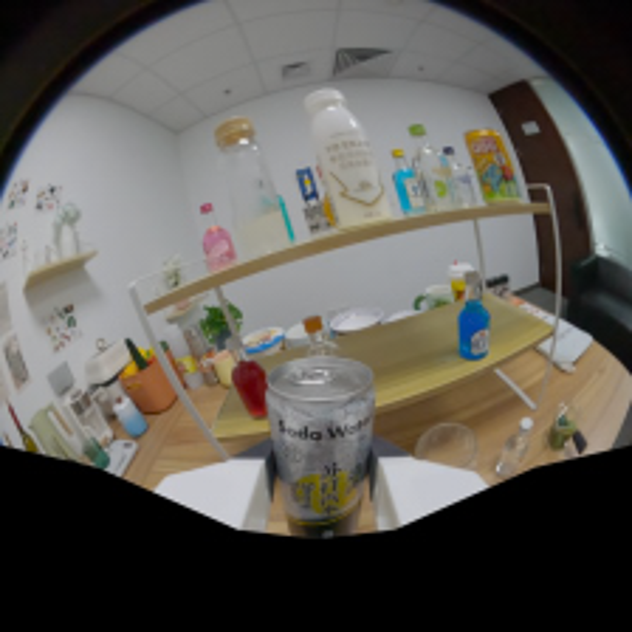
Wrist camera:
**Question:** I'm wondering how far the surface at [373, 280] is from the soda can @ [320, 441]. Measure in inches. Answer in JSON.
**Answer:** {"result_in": 80.9}

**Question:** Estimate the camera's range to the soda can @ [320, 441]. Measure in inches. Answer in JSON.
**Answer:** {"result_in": 3.5}

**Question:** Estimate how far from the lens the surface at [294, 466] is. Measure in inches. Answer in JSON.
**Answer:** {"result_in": 3.7}

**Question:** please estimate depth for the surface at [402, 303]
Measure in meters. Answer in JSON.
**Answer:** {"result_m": 2.119}

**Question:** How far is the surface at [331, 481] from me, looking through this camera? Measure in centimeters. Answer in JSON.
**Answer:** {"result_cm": 9.3}

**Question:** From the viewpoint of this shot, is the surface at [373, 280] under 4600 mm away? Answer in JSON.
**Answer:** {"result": true}

